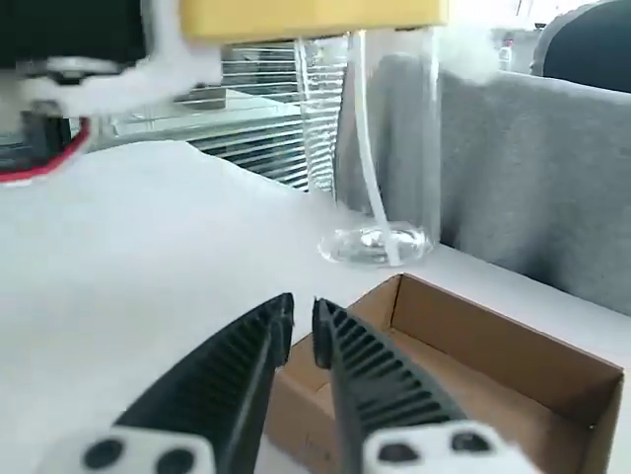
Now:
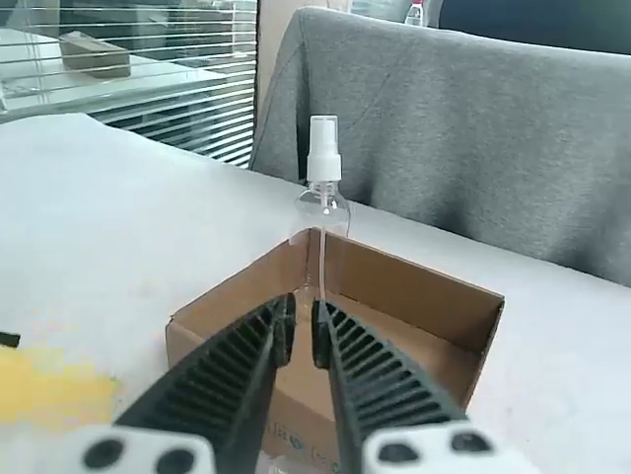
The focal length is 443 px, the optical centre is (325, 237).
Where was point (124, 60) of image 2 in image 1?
[221, 94]
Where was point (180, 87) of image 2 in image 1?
[267, 120]
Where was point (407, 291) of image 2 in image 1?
[500, 346]
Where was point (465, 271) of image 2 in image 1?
[559, 328]
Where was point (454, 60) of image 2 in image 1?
[557, 108]
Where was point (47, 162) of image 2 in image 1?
[150, 185]
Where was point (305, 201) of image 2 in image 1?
moved
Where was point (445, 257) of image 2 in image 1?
[535, 311]
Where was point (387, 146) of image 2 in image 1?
[477, 190]
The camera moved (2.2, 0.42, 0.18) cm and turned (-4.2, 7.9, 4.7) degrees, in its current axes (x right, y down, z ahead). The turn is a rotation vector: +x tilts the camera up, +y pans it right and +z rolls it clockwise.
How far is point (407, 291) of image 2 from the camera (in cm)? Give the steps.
Same point in image 1: (500, 346)
Lens distortion: small
Corrected for the turn = (500, 346) rotated by (4.2, -7.9, -4.7) degrees = (437, 297)
Shift in x = 437 - 407 = 30 px
Pixels from centre = 437 - 325 = 112 px
Depth = (focal length * move right - pixels from centre * move ahead) / shift = (443 * 2.2 - 112 * 0.18) / 30 = (974.6 - 20.16) / 30 = 954.44 / 30 = 31.8 cm
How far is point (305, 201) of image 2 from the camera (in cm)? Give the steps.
Same point in image 1: it moved, so can't triangulate
Depth: about 30.6 cm
